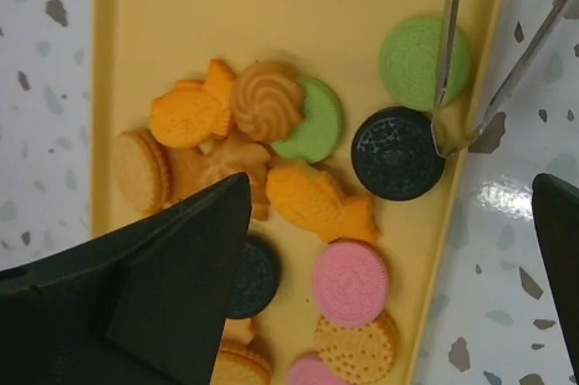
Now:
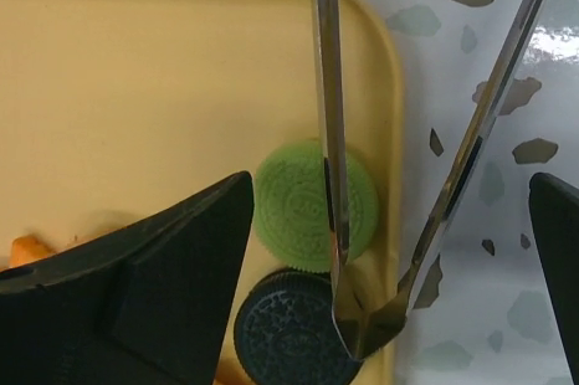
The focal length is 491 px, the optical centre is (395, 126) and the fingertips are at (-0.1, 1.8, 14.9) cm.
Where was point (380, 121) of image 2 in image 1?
[483, 9]
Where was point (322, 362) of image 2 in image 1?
[409, 172]
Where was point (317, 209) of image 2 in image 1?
[427, 65]
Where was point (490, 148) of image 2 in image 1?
[557, 42]
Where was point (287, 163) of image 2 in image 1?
[411, 29]
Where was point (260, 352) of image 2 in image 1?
[367, 159]
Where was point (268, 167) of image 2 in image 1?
[397, 30]
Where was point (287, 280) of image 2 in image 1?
[397, 111]
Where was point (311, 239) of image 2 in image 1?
[418, 86]
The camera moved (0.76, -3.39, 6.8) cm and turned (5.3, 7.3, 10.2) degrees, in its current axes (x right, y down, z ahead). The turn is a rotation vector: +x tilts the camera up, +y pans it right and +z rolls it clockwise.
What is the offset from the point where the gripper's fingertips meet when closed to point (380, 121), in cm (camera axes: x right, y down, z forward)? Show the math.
In image 1: (483, 9)
Lens distortion: small
Without the rotation = (483, 9) rotated by (-5.3, -7.3, -10.2) degrees = (401, 49)
Shift in y = 49 − 121 = -72 px
Pixels from centre = 49 − 126 = -77 px
Depth = (focal length × move down − pixels from centre × move ahead) ÷ shift = (491 × (-3.39) − (-77) × 6.8) ÷ (-72) = (-1664.49 − (-523.6)) ÷ (-72) = -1140.89 ÷ (-72) = 15.8 cm
Right of the camera = (x − centre x) × depth ÷ focal length = (380 − 395) × 15.8 ÷ 491 = -0.5 cm
Down from the camera = (y − centre y) × depth ÷ focal length = (121 − 126) × 15.8 ÷ 491 = -0.2 cm
From the fingertips = (right, down, depth) − fingertips = (-0.5, -0.2, 15.8) − (-0.1, 1.8, 14.9) = (-0.4, -2.0, 0.9) cm
Is that point where the fingertips would close? no
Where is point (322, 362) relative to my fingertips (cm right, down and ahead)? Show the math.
In image 1: (409, 172)
Lens distortion: small
Without the rotation = (409, 172) rotated by (-5.3, -7.3, -10.2) degrees = (359, 221)
Shift in y = 221 − 362 = -141 px
Pixels from centre = 221 − 126 = 95 px
Depth = (focal length × move down − pixels from centre × move ahead) ÷ shift = (491 × (-3.39) − 95 × 6.8) ÷ (-141) = (-1664.49 − 646) ÷ (-141) = -2310.49 ÷ (-141) = 16.4 cm
Right of the camera = (x − centre x) × depth ÷ focal length = (322 − 395) × 16.4 ÷ 491 = -2.4 cm
Down from the camera = (y − centre y) × depth ÷ focal length = (362 − 126) × 16.4 ÷ 491 = 7.9 cm
From the fingertips = (right, down, depth) − fingertips = (-2.4, 7.9, 16.4) − (-0.1, 1.8, 14.9) = (-2.3, 6.1, 1.5) cm
Is that point where the fingertips would close? no
